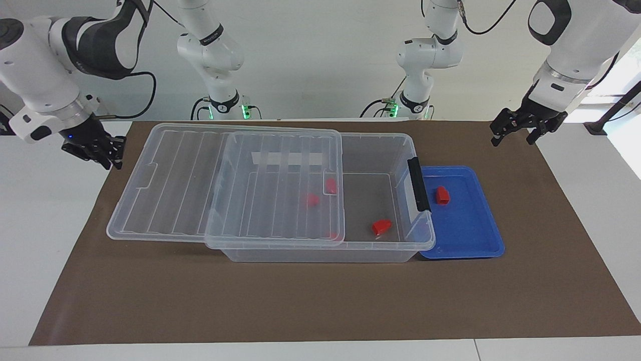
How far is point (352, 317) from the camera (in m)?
0.820
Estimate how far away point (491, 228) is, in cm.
95.8
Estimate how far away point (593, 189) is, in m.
1.087
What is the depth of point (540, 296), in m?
0.861
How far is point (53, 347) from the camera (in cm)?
76.3
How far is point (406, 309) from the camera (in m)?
0.835
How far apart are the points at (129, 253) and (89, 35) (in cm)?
61.7
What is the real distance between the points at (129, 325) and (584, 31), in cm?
115.4
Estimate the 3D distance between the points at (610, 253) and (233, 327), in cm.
114.2
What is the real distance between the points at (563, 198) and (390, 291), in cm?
71.1
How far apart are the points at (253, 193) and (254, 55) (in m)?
1.132
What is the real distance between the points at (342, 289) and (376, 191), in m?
0.350
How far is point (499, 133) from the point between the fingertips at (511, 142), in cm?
8.2
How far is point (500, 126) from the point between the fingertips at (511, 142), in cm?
10.1
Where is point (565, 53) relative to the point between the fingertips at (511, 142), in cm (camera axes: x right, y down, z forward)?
-3.2, -13.1, -20.5
